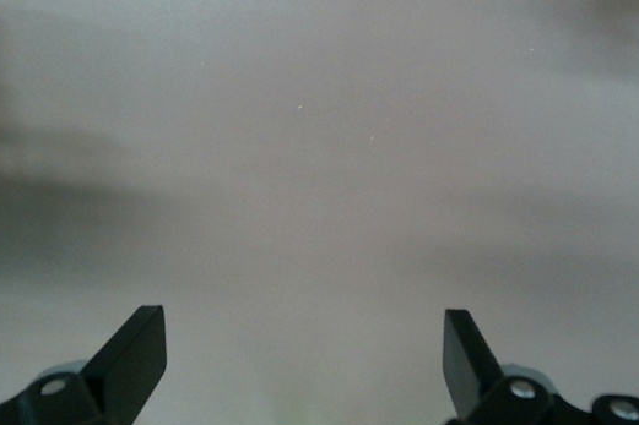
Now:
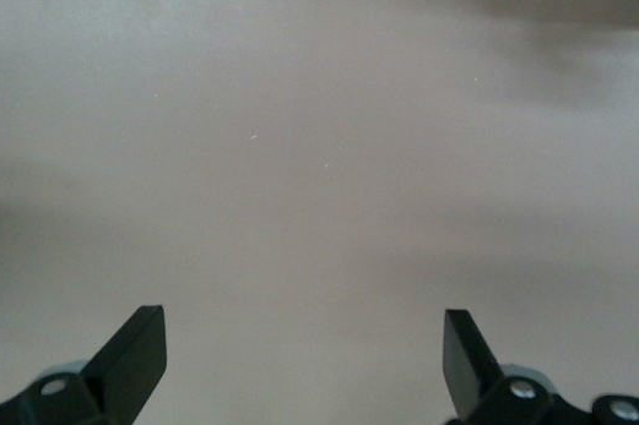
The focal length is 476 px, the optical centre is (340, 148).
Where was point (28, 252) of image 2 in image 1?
[81, 217]
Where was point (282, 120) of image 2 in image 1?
[329, 90]
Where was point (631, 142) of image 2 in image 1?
out of view
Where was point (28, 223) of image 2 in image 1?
[81, 189]
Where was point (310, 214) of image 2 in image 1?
[356, 187]
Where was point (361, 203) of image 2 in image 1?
[408, 177]
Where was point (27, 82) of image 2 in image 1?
[79, 50]
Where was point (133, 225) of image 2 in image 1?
[180, 194]
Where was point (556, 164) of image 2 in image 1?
[615, 140]
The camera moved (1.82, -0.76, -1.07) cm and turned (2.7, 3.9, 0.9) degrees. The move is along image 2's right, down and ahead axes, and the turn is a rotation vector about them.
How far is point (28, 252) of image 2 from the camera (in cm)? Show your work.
Match in image 1: (81, 217)
Lens distortion: small
Corrected for the turn = (81, 217) rotated by (-2.7, -3.9, -0.9) degrees = (36, 248)
Disparity in x = 36 − 28 = 8 px, too small to triangulate
Estimated depth ≈ 61.2 cm
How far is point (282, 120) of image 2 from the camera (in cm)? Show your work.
Match in image 1: (329, 90)
Lens distortion: small
Corrected for the turn = (329, 90) rotated by (-2.7, -3.9, -0.9) degrees = (296, 113)
Disparity in x = 296 − 282 = 14 px
Pixels from centre = 296 − 340 = -44 px
Depth = (focal length × move right − pixels from centre × move ahead) / disparity = (476 × 1.82 − (-44) × (-1.07)) / 14 = (866.32 − 47.08) / 14 = 819.24 / 14 = 58.5 cm
